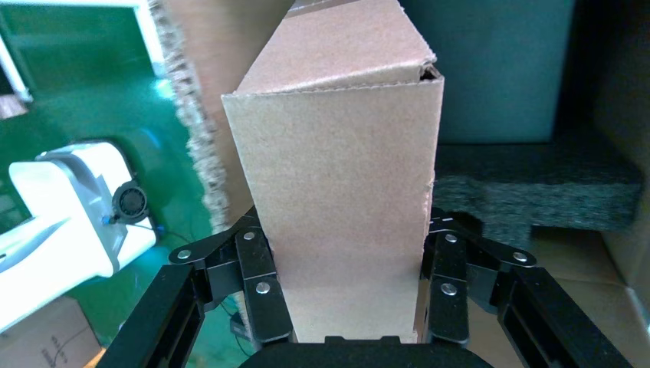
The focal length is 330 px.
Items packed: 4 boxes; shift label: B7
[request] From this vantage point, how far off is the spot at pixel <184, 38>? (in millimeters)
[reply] 193
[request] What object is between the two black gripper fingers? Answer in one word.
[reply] Box
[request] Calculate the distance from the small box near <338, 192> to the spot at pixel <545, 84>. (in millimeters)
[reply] 322
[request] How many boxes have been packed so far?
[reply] 4 boxes have been packed so far.
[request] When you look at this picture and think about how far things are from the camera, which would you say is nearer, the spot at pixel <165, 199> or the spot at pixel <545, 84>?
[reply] spot at pixel <545, 84>
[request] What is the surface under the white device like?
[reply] A shiny green surface
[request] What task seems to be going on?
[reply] Moving or packing a cardboard box
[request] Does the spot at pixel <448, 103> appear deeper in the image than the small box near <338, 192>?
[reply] yes
